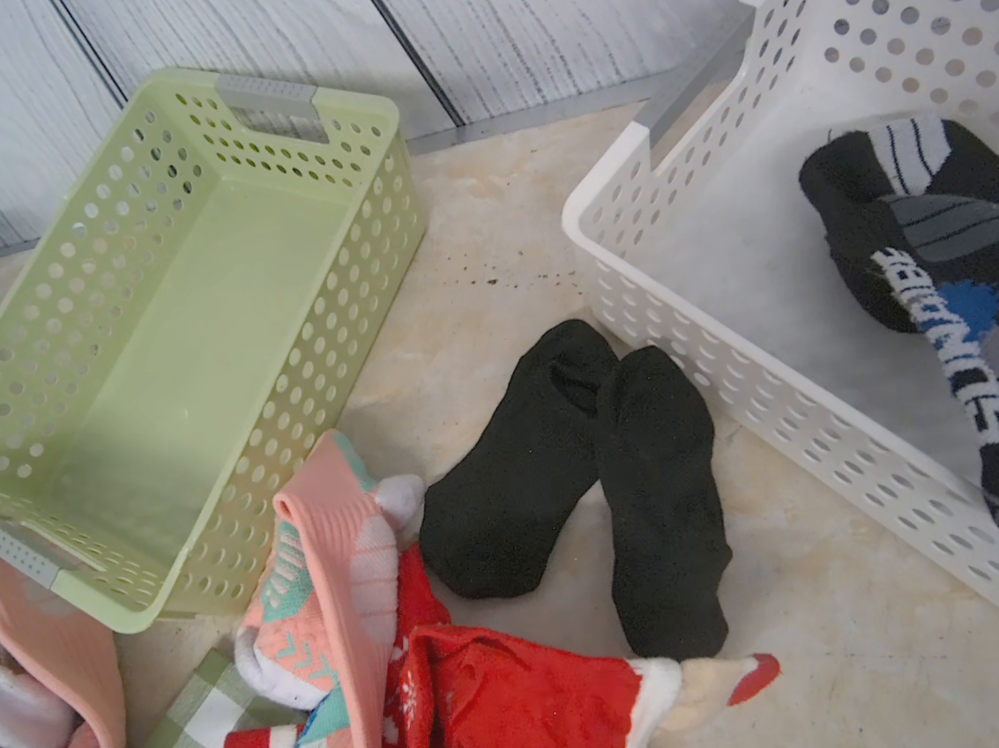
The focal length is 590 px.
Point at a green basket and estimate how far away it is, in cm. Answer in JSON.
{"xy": [152, 385], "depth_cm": 41.1}
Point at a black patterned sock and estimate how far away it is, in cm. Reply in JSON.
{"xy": [911, 158], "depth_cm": 30.1}
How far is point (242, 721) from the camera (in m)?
0.31
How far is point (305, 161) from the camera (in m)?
0.40
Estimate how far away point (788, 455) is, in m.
0.29
